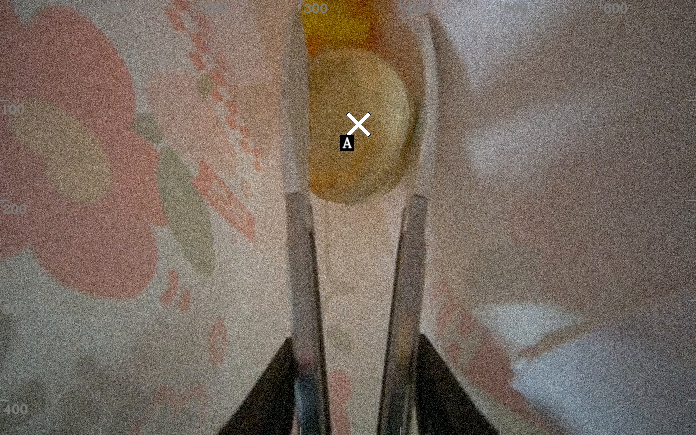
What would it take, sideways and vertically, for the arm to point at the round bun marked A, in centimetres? 0.4 centimeters right, 7.0 centimeters up
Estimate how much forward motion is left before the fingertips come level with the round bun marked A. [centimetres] 5.8 centimeters
